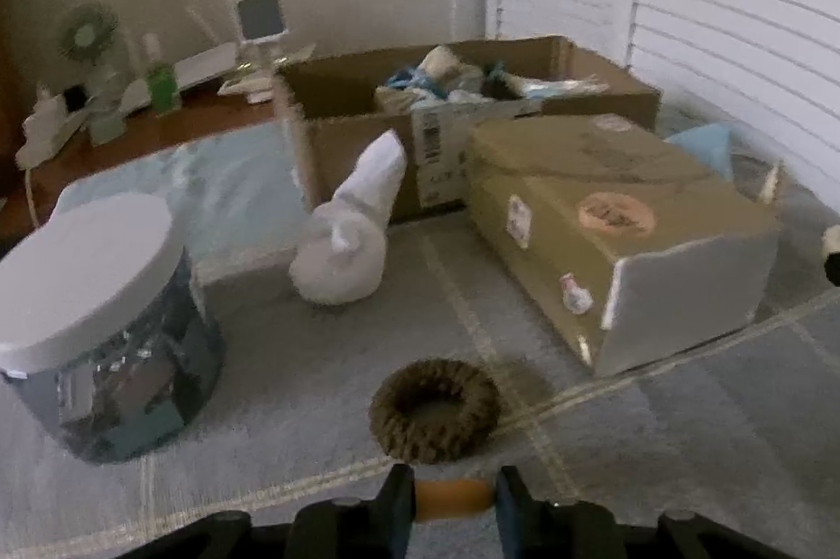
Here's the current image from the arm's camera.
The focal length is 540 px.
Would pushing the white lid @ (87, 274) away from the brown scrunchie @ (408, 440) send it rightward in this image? no
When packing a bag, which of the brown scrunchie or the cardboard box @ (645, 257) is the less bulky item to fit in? the brown scrunchie
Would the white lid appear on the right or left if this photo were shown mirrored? right
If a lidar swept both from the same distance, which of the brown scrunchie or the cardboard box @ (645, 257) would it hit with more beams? the cardboard box
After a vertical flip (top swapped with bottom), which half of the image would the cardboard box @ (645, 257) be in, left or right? right
